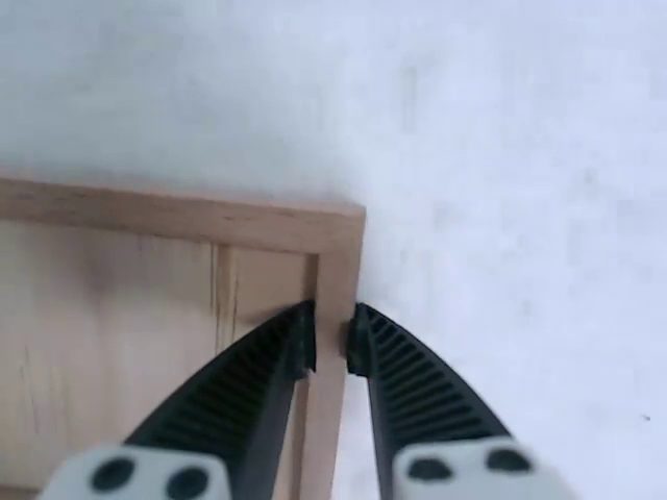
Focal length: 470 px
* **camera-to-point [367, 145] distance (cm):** 11.1
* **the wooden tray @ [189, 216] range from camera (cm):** 11.9
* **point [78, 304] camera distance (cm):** 13.1
